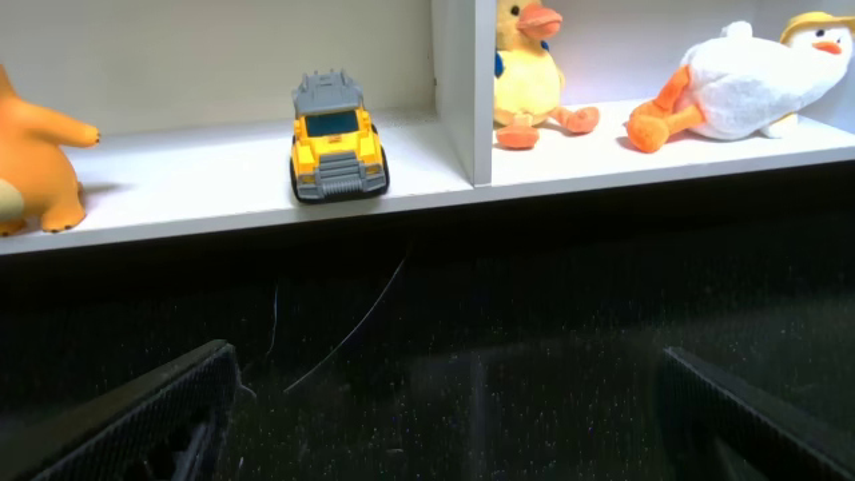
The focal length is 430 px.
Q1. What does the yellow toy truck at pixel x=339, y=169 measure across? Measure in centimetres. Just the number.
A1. 5.3

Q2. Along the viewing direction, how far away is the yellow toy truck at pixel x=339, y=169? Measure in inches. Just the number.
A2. 10.5

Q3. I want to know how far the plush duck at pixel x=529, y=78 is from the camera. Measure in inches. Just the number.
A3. 13.6

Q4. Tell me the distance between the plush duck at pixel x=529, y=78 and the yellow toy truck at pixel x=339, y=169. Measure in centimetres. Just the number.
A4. 18.1

